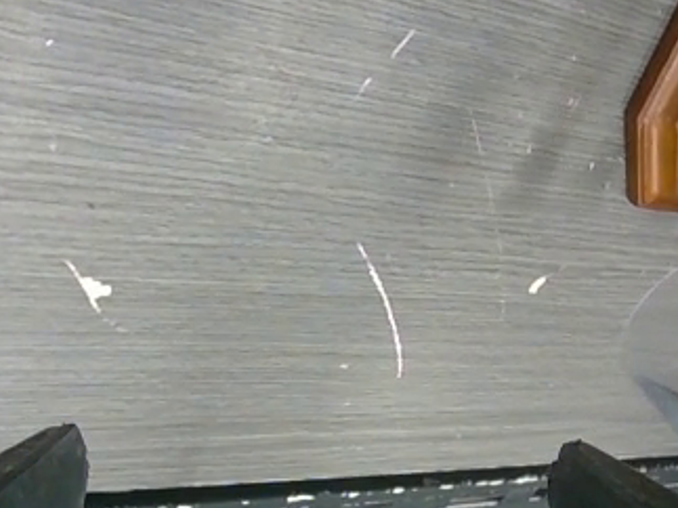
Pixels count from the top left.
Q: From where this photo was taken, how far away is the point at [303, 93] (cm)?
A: 26.6 cm.
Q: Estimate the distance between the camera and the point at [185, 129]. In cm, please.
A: 25.6 cm.
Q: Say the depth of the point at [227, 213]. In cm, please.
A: 27.8 cm.
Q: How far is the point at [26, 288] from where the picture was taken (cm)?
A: 26.3 cm.
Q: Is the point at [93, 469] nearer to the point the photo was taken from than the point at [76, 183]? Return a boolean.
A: False
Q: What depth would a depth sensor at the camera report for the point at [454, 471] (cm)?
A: 41.8 cm.
